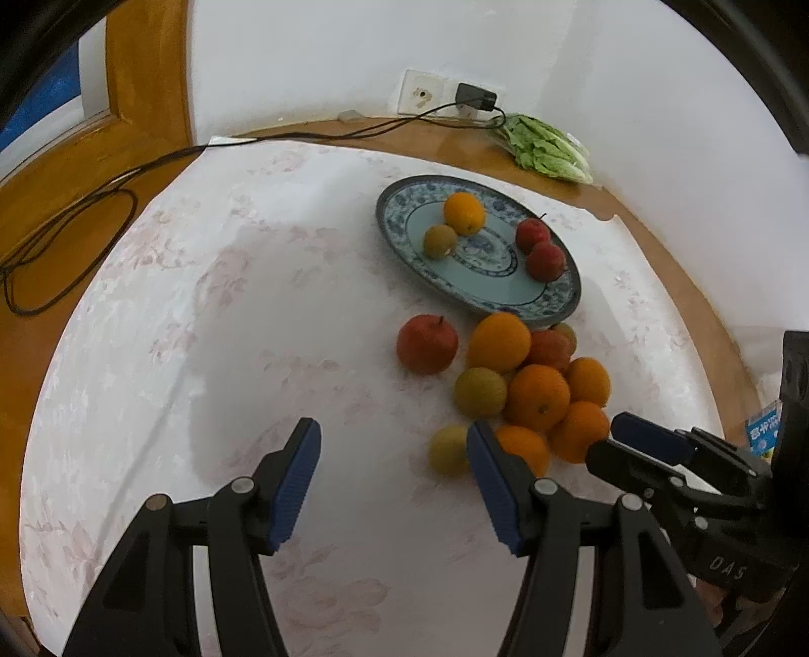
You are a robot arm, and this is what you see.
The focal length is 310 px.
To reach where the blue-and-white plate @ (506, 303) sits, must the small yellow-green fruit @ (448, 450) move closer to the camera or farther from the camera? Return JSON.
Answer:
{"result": "farther"}
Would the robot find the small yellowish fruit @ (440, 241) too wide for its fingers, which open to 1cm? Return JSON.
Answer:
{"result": true}
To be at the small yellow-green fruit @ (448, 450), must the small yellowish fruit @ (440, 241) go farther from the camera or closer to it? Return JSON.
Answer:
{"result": "closer"}
